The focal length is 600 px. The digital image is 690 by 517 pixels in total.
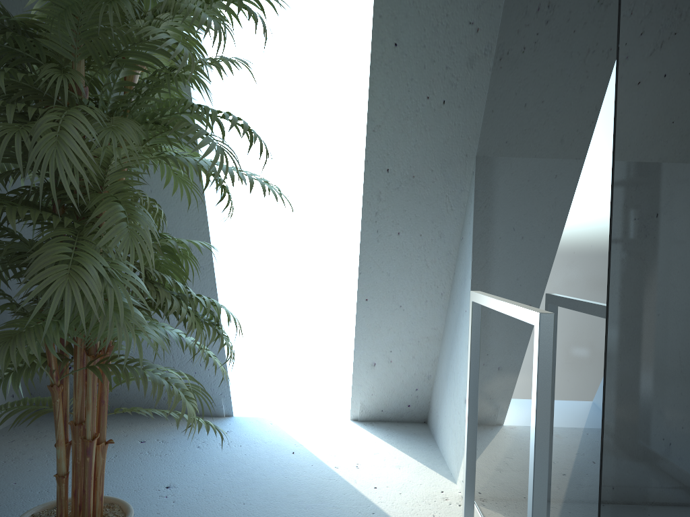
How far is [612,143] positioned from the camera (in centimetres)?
116

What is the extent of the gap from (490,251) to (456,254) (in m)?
0.60

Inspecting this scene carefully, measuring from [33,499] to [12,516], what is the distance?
0.48 feet

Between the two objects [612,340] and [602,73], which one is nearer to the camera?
[602,73]

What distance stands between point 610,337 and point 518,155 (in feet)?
3.37

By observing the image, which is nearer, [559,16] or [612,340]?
[559,16]

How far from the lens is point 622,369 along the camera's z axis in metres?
2.40

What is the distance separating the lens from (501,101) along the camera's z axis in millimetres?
2004

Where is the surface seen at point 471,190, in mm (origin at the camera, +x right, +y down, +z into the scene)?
(514, -276, 2431)

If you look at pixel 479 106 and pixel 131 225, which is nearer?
pixel 131 225

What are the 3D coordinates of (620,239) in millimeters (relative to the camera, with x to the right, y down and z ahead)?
(1100, -74, 2389)

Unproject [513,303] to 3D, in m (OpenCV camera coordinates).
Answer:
(0.39, 0.10, 1.38)

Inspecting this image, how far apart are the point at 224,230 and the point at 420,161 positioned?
1.09m

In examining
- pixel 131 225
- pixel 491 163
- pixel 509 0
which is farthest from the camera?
pixel 491 163

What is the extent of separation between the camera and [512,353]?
178 cm

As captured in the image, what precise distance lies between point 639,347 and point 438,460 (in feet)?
3.38

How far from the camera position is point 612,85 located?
1.17 m

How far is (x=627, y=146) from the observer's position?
2345 mm

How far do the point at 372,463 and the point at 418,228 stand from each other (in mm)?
1094

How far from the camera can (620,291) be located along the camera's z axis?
94.1 inches

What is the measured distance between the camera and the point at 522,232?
1.72m

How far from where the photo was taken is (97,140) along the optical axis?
117 centimetres

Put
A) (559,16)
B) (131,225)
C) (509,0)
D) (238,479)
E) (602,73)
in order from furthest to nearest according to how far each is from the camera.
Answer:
(238,479) > (509,0) > (559,16) > (131,225) > (602,73)
